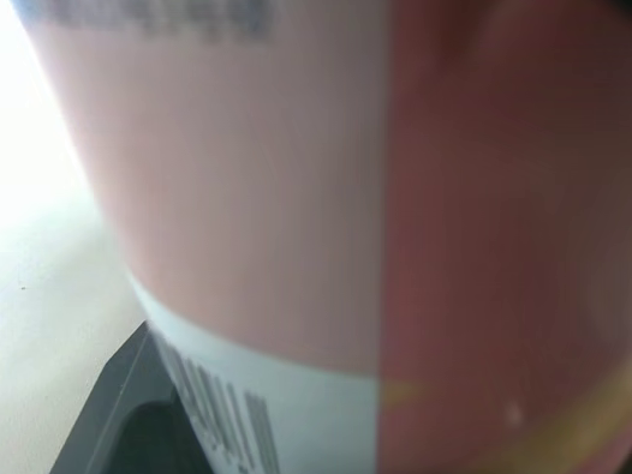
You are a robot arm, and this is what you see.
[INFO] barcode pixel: 224,417
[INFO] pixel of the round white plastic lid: No round white plastic lid visible.
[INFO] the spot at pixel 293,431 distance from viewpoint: 5.9 cm.
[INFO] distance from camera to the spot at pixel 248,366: 5.8 cm.
